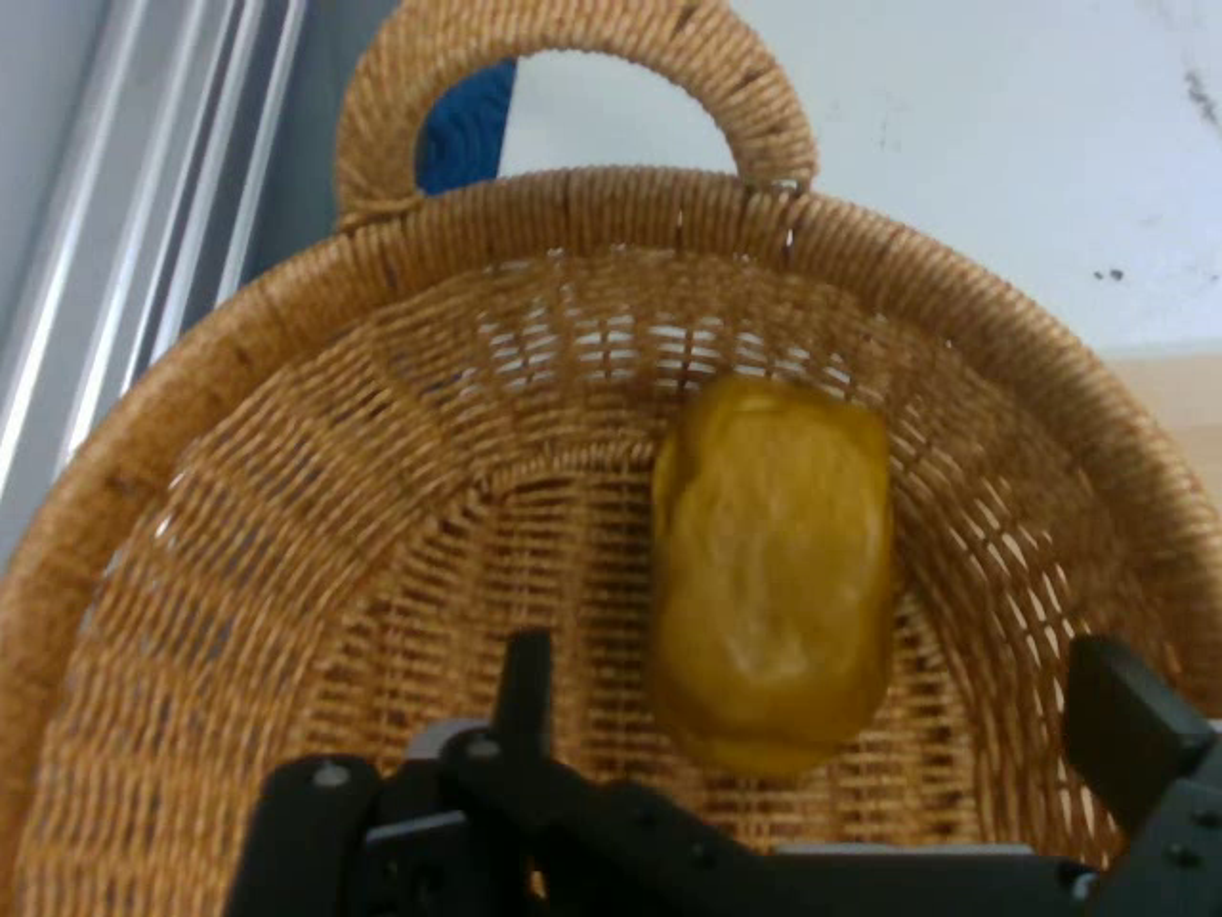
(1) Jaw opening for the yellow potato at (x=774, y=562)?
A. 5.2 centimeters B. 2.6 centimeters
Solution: A
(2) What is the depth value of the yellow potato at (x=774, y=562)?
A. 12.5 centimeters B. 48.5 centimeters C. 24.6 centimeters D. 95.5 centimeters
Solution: C
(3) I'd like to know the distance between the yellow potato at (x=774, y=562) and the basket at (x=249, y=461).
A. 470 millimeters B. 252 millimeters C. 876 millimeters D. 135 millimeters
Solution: D
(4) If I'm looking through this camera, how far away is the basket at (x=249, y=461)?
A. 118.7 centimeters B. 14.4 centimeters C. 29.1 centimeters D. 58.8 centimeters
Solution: C
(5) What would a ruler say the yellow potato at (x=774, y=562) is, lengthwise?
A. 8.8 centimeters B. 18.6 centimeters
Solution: A
